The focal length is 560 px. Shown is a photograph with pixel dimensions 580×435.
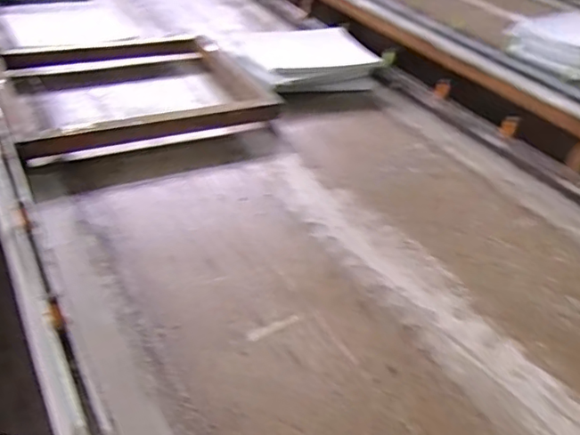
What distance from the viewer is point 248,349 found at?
67.8 centimetres

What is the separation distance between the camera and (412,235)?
2.934ft

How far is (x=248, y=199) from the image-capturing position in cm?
91.9

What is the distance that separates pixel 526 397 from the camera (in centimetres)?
66.8

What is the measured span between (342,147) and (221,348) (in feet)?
1.819

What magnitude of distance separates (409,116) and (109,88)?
2.141 ft

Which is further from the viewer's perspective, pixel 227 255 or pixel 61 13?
pixel 61 13

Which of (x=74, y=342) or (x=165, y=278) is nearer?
(x=74, y=342)

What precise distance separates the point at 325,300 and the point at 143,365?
25.2 centimetres

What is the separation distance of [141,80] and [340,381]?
909 millimetres

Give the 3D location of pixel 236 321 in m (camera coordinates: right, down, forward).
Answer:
(-0.068, 0.131, 0.707)

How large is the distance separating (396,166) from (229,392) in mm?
592

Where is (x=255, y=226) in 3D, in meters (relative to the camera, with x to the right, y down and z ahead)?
(-0.054, 0.014, 0.873)

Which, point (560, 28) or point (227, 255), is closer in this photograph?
point (227, 255)

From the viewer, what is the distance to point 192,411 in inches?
23.64

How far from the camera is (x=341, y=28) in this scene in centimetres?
152.7

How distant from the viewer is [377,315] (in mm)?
745

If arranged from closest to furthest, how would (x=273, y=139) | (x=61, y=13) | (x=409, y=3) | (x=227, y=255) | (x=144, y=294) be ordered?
(x=144, y=294), (x=227, y=255), (x=273, y=139), (x=61, y=13), (x=409, y=3)

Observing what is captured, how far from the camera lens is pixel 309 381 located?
646mm

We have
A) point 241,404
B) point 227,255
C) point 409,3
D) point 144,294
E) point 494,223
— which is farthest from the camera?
point 409,3

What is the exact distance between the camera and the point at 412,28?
5.615 ft

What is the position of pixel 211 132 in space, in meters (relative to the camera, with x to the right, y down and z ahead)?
(-0.152, -0.165, 1.077)

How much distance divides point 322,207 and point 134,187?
1.020ft
